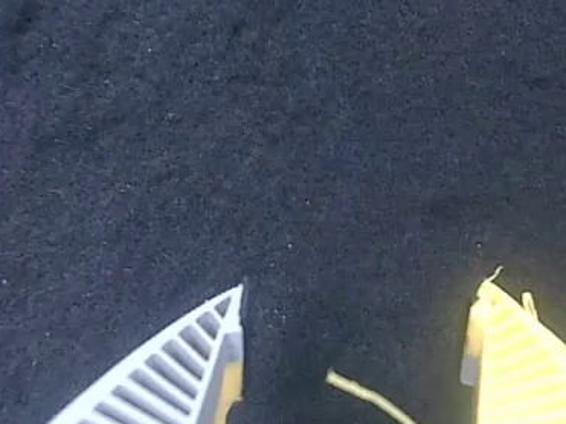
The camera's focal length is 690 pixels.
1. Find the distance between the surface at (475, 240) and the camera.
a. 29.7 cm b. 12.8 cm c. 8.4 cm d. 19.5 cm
d
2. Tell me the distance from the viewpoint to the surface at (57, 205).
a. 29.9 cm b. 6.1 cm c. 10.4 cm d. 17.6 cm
d
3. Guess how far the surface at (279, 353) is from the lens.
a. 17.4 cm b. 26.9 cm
a
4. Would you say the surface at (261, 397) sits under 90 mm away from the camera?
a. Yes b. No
b
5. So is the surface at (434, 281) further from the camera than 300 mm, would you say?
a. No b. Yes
a
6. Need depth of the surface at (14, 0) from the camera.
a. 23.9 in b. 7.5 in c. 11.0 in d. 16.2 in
b
